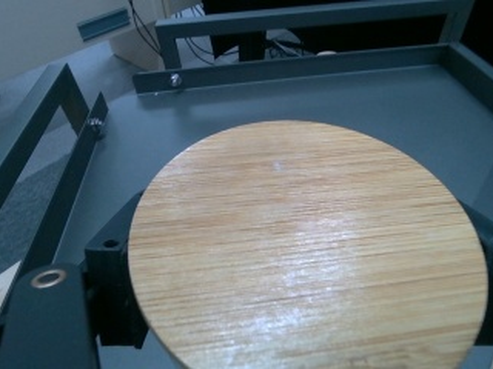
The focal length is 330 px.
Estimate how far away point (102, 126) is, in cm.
25.1
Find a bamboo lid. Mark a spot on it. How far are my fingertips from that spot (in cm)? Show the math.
Where the fingertips would meet: pixel (281, 204), depth: about 11.2 cm
Bamboo lid: pixel (307, 246), depth: about 6.7 cm
Forward = object depth - fingertip depth = 6.7 - 11.2 = -4.5 cm
Right of the fingertips: about 0.1 cm
Down from the fingertips: about 0.6 cm
Distance = sqrt(forward^2 + right^2 + down^2) = sqrt((-4.5)^2 + 0.1^2 + 0.6^2) = 4.5 cm
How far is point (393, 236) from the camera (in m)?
0.069
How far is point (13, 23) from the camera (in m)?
1.179
